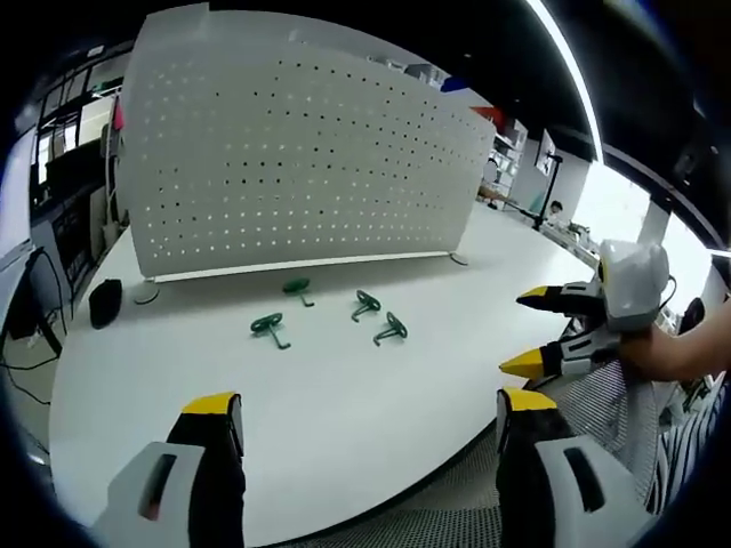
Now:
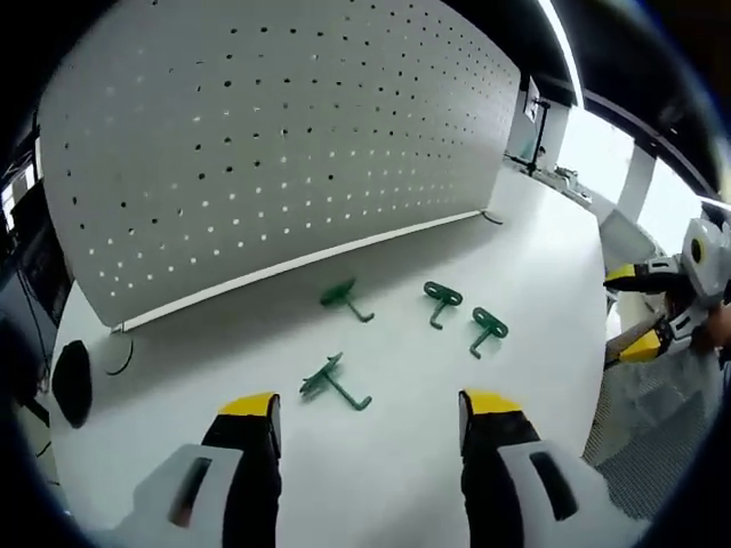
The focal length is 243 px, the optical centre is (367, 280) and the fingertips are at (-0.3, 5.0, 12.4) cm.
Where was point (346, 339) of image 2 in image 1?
[290, 313]
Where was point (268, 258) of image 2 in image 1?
[260, 258]
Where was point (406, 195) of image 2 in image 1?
[378, 231]
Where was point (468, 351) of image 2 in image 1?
[372, 340]
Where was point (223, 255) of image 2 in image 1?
[231, 249]
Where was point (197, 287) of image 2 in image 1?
[210, 266]
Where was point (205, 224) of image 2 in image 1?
[223, 227]
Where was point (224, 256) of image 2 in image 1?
[232, 250]
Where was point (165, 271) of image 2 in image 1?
[193, 250]
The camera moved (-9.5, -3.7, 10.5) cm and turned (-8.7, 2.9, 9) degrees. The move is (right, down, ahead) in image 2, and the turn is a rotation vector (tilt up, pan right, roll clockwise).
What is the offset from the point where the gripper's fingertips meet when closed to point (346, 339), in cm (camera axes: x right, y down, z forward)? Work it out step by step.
In image 1: (290, 313)
Lens distortion: too large to triangulate
Depth ≈ 20.8 cm
Right of the camera = (x - centre x) × depth / focal length = (346 - 367) × 20.8 / 243 = -1.8 cm
Down from the camera = (y - centre y) × depth / focal length = (339 - 280) × 20.8 / 243 = 5.1 cm
From the fingertips = (right, down, depth) - fingertips = (-1.8, 5.1, 20.8) - (-0.3, 5.0, 12.4) = (-1.5, 0.1, 8.4) cm
If I closed now, would that point be between the fingertips? no
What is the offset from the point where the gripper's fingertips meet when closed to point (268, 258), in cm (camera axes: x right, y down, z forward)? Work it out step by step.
In image 1: (260, 258)
Lens distortion: too large to triangulate
Depth ≈ 24.5 cm
Right of the camera ≈ -10.6 cm
Down from the camera ≈ -2.4 cm
From the fingertips = (right, down, depth) - fingertips = (-10.6, -2.4, 24.5) - (-0.3, 5.0, 12.4) = (-10.3, -7.4, 12.1) cm
If I closed now, would that point be between the fingertips? no
